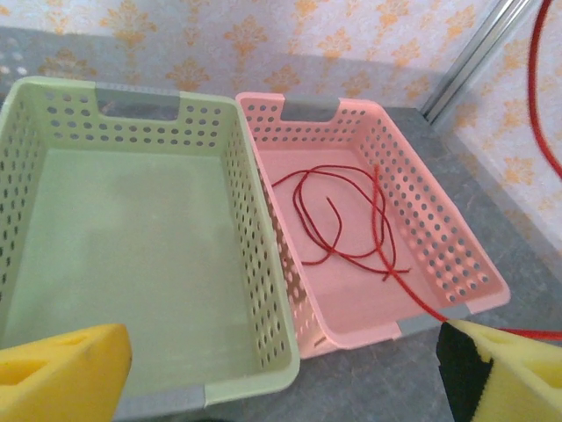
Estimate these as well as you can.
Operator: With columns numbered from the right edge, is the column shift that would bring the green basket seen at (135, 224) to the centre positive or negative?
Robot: Negative
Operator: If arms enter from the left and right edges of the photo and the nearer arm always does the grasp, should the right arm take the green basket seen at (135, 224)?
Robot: No
